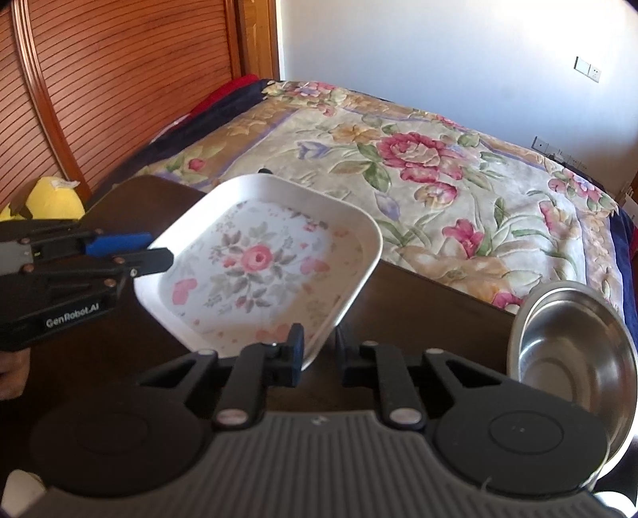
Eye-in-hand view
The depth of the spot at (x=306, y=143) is 758 millimeters.
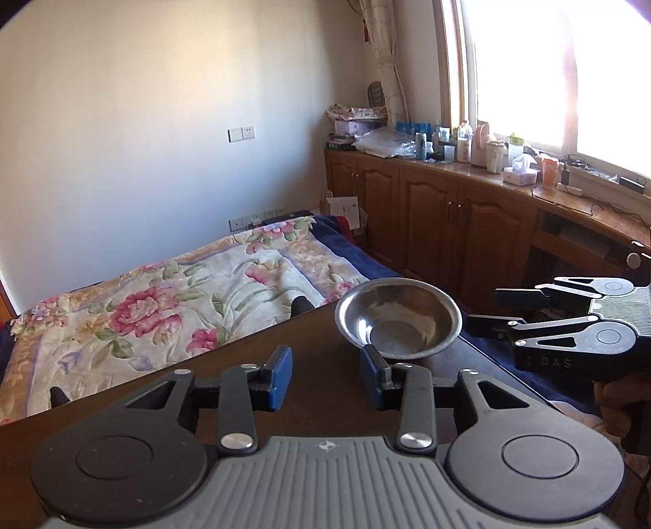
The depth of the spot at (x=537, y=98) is 1013 millimeters.
